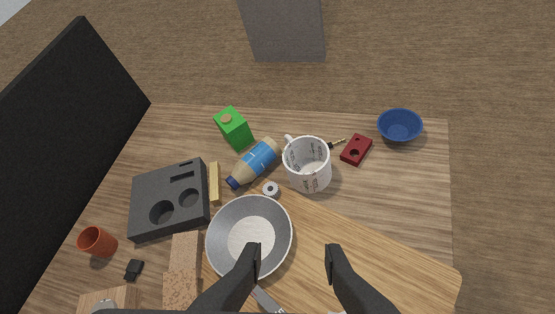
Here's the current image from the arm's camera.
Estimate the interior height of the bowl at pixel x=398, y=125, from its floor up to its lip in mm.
25 mm

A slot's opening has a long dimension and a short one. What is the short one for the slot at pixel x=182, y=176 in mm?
15 mm

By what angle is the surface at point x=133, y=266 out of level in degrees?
1 deg

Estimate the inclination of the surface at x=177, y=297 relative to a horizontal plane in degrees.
14 deg

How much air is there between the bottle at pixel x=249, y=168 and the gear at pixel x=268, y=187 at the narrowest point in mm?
24 mm

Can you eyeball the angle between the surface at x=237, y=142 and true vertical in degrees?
0 deg

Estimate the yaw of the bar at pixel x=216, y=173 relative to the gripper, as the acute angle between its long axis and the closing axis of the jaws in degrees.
80 deg

